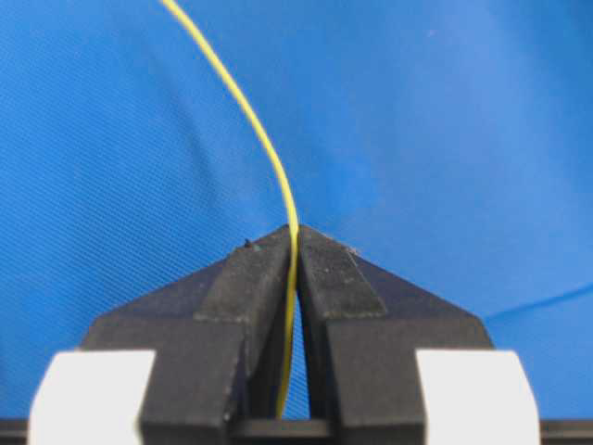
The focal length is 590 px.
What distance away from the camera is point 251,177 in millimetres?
219

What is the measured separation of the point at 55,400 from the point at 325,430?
31 mm

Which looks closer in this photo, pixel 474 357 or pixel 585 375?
pixel 474 357

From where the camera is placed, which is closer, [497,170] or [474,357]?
[474,357]

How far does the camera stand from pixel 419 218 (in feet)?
0.744

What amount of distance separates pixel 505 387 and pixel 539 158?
19.8cm

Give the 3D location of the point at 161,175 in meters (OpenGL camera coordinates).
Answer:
(-0.045, 0.015, -0.214)

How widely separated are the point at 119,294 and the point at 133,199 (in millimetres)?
34

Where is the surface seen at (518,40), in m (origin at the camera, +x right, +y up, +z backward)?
(0.100, 0.076, -0.252)

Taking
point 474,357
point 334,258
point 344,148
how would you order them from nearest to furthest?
1. point 474,357
2. point 334,258
3. point 344,148

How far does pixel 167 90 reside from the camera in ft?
0.726

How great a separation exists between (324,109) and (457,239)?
72 mm

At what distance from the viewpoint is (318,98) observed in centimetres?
23.1

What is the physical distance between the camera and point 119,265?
0.671 ft

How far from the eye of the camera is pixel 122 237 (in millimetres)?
207

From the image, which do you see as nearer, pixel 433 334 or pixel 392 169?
pixel 433 334

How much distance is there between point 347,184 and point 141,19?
101 millimetres

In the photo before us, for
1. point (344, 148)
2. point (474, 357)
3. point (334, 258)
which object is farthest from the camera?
point (344, 148)

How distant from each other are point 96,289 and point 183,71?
87mm

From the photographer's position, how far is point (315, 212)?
22.0cm

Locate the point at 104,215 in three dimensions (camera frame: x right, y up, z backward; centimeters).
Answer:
(-6.4, 0.1, -20.8)

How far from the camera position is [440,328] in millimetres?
76

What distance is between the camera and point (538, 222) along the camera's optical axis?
0.235 metres
